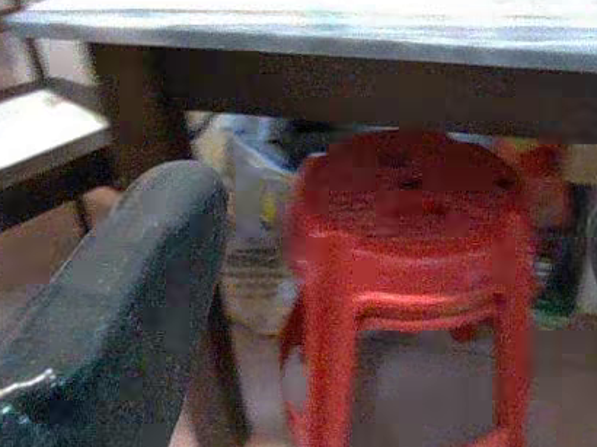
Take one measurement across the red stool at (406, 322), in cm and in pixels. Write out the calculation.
Actual size ≈ 34.7 cm
Edges: (290, 318), (528, 328)
Size in the image = sqrt((528 - 290)^2 + (328 - 318)^2) = 238 px
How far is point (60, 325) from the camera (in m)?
0.060
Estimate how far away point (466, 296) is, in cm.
68.0
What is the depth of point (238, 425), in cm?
90.5
